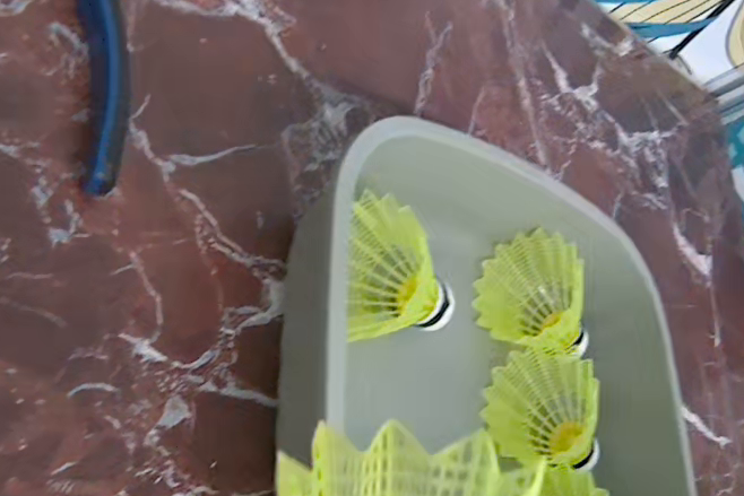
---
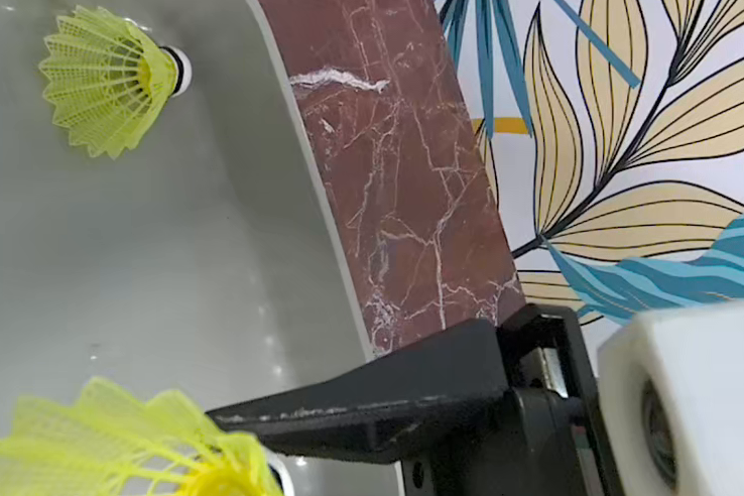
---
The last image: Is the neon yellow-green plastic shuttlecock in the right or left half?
left
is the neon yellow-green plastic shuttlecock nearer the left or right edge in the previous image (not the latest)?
right
